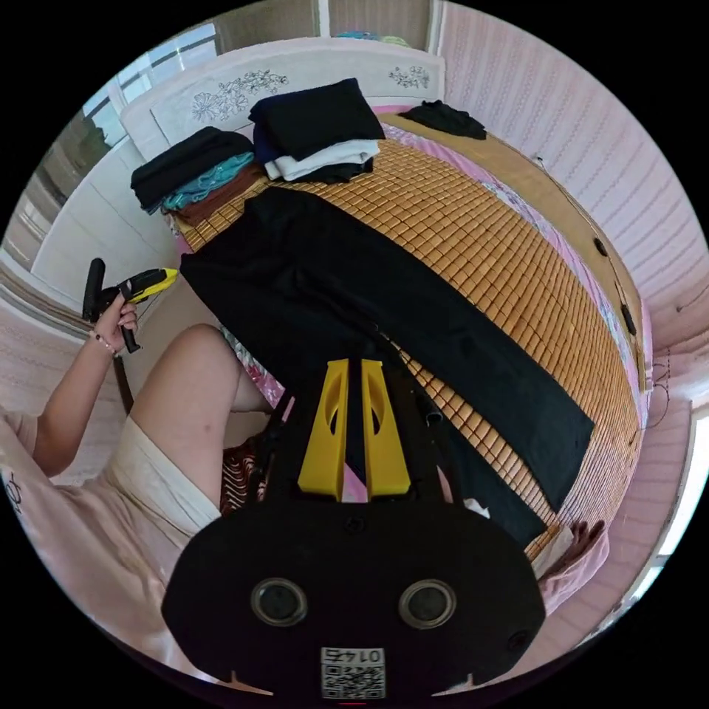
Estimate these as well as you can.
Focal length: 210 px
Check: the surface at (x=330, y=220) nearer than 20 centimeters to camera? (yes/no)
no
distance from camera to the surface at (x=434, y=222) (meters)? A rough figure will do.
0.42 meters
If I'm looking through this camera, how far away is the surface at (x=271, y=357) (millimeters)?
348 millimeters
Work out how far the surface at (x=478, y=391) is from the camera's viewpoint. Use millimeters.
338 millimeters
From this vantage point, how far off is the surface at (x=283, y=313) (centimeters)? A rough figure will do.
35 centimeters
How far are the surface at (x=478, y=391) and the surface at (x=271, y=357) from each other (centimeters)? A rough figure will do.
38 centimeters
